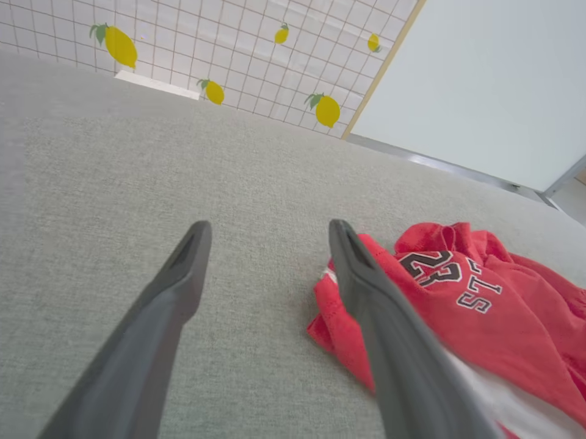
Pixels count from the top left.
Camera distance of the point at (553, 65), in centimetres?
106.9 cm
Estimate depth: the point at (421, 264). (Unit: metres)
0.201 m
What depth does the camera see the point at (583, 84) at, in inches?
44.6 in
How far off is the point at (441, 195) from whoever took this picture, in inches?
15.7 in
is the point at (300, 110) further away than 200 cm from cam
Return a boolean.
false
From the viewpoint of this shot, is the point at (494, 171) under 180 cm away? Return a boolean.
true
